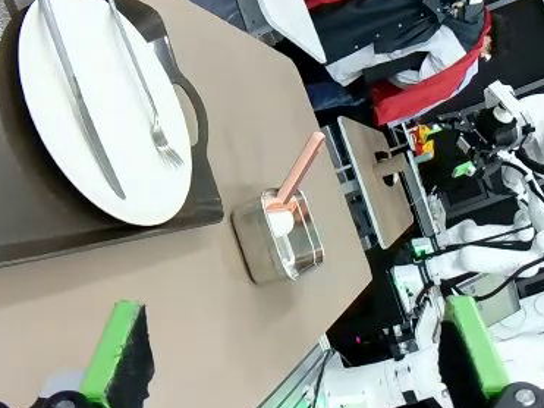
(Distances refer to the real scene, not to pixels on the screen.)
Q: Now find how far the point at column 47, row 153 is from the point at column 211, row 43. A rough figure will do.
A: ~49 centimeters
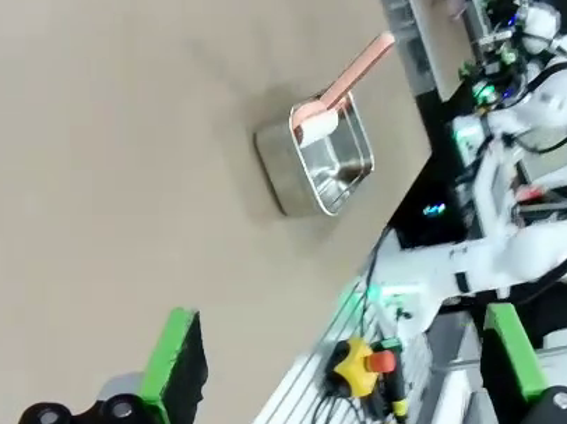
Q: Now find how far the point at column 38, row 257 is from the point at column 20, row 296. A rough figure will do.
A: ~3 centimeters
